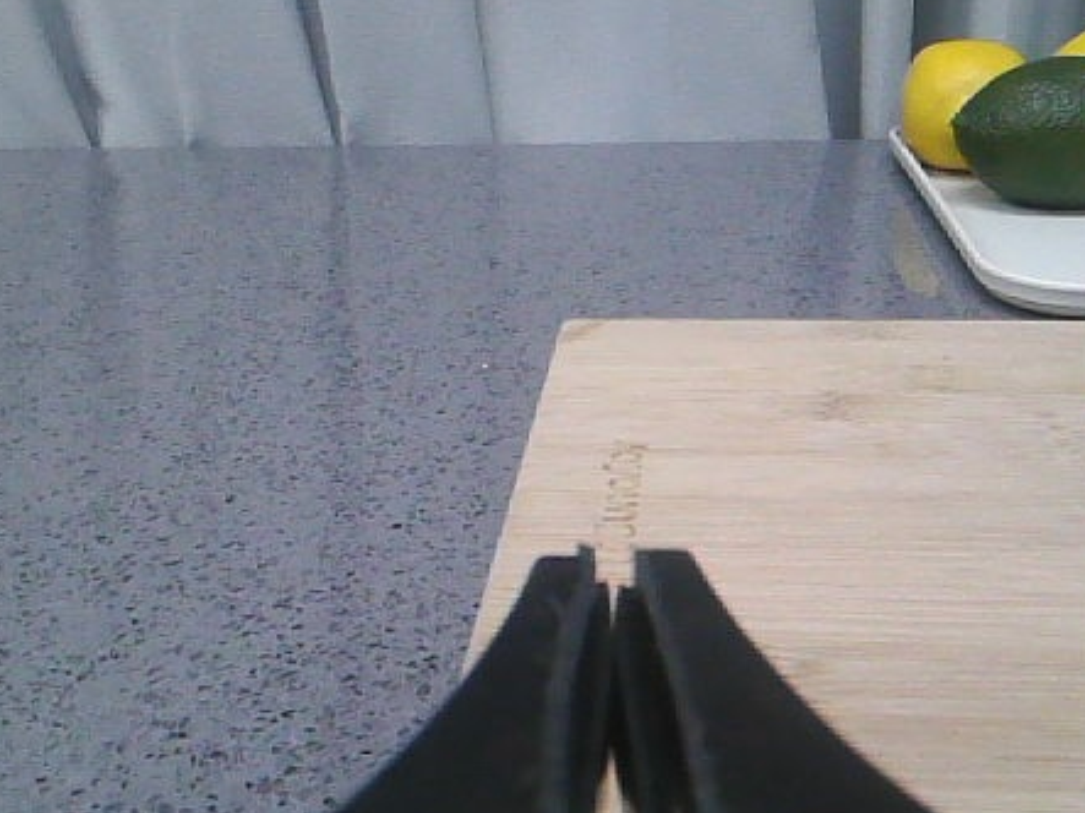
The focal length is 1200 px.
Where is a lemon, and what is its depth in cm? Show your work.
Position in the image: (949, 69)
Edge pixels: (918, 156), (979, 39)
Size in pixels = √((979 - 918)² + (156 - 39)²) = 132 px
Physical size ≈ 6.1 cm
Distance = focal length × physical size / size in pixels = 1200 × 6.1 / 132 = 55.5 cm
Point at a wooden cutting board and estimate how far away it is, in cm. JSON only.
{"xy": [1069, 564], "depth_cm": 24.8}
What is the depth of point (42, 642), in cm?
26.0
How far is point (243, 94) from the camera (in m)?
0.663
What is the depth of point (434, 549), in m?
0.289
